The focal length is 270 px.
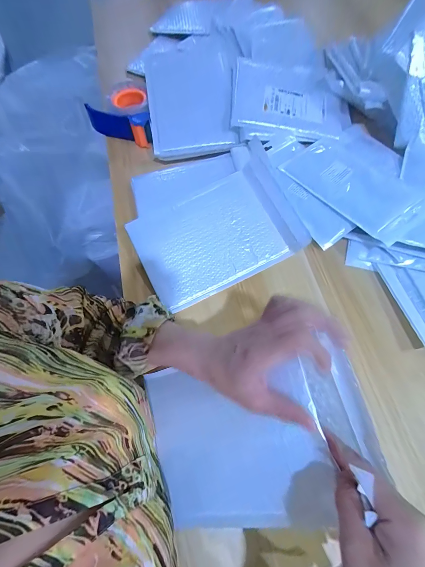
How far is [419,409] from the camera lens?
373mm

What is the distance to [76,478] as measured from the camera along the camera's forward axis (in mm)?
177

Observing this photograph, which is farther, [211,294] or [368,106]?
[368,106]

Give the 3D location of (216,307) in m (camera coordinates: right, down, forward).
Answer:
(0.006, 0.038, 0.418)

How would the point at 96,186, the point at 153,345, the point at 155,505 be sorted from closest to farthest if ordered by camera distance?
the point at 155,505
the point at 153,345
the point at 96,186

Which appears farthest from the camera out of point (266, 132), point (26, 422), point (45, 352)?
point (266, 132)

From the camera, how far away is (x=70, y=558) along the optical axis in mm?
150

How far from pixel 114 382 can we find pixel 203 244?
264mm

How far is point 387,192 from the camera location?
451mm

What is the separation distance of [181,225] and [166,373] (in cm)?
23.7

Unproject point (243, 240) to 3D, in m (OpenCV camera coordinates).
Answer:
(0.052, -0.071, 0.447)

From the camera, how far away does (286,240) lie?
444mm

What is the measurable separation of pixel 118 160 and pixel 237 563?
0.65 metres

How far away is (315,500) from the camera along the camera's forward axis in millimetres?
237

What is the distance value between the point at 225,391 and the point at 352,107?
0.63 metres

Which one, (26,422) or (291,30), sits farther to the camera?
(291,30)

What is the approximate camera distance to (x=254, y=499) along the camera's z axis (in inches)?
10.75

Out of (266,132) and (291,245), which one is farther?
(266,132)

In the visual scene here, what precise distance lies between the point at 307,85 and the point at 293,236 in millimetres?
363

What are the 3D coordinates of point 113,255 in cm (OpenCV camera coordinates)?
(-33.4, -9.5, 90.2)

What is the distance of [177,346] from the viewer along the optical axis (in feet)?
0.98

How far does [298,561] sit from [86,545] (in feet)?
0.87

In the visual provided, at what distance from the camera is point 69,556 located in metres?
0.15
